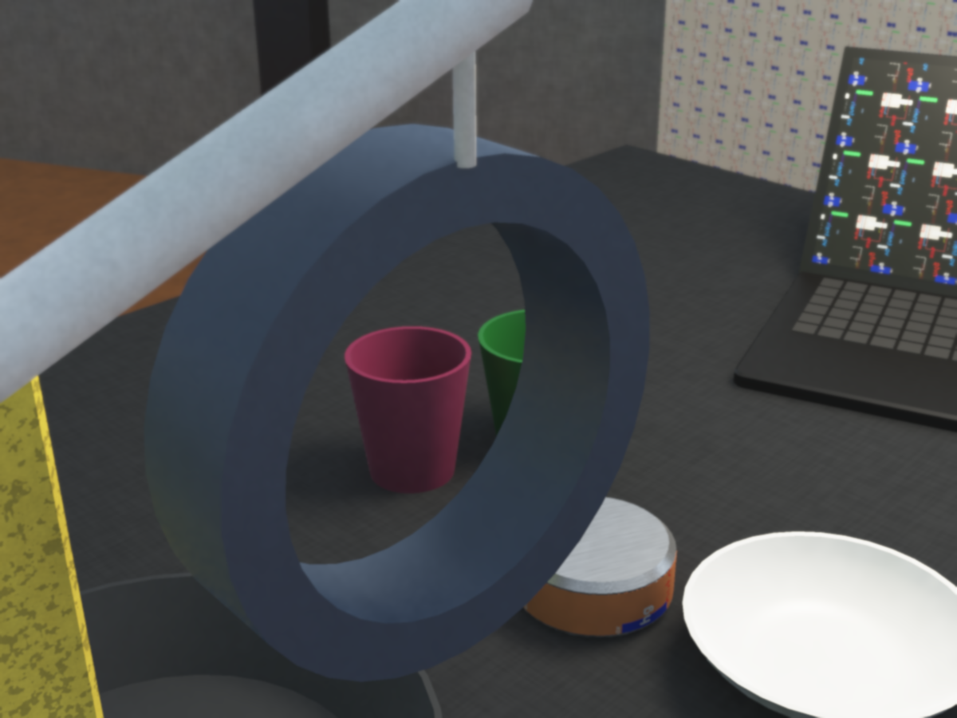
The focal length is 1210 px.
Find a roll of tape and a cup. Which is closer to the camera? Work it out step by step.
Roll of tape: pixel (277, 340), depth ≈ 18.1 cm
Cup: pixel (412, 409), depth ≈ 70.1 cm
Compare the depths: 18.1 < 70.1
Closer to the camera: roll of tape
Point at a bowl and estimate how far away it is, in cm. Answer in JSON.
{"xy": [827, 626], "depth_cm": 61.6}
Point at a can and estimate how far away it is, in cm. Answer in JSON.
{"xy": [611, 576], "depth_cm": 60.4}
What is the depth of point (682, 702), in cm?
57.4
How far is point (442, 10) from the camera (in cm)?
17.5
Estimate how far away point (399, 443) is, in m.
0.71
